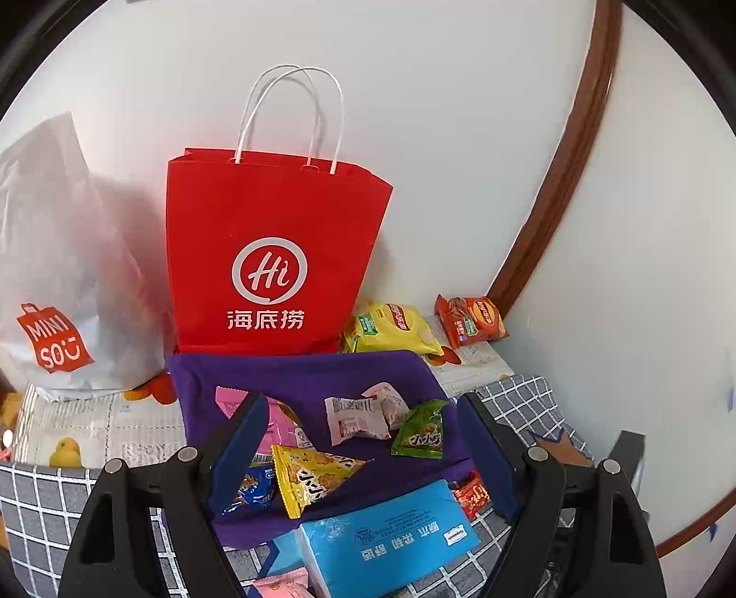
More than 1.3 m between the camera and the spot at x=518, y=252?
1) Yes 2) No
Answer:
2
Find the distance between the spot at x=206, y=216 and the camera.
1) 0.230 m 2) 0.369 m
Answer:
1
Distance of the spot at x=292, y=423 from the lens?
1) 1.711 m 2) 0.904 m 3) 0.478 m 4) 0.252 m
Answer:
4
